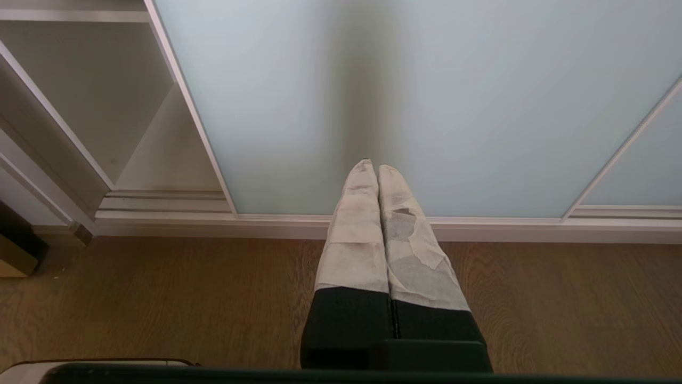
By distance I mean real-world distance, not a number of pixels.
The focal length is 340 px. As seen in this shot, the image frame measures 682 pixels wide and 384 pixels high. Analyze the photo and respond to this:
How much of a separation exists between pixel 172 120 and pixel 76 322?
2.000 feet

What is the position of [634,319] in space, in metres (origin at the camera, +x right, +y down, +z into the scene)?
(0.687, 0.296, 0.799)

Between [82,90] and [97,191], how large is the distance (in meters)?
0.249

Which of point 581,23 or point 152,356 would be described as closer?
point 581,23

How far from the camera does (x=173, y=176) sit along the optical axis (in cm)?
94.4

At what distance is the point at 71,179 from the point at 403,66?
782 millimetres

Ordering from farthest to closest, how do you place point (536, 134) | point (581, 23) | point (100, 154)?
point (100, 154) → point (536, 134) → point (581, 23)

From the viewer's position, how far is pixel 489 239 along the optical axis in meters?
0.923

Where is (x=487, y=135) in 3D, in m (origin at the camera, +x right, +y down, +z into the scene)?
(0.278, -0.112, 0.660)

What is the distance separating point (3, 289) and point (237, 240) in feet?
1.819

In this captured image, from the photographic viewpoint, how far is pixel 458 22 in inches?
19.52

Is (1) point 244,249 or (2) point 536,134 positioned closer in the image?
(2) point 536,134

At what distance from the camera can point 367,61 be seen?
54.2 cm

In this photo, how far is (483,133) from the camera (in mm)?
655

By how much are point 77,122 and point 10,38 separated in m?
0.200

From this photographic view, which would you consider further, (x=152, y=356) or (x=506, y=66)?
(x=152, y=356)

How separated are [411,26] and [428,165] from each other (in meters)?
0.300

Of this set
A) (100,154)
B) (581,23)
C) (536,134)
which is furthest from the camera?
(100,154)

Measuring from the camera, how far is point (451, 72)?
1.825 ft

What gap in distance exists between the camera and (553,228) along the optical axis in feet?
2.935

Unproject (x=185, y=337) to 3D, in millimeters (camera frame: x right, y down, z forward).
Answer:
(-348, 317, 752)

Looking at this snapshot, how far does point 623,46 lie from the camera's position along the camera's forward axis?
20.78 inches

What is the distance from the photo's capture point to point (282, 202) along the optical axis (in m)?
0.824
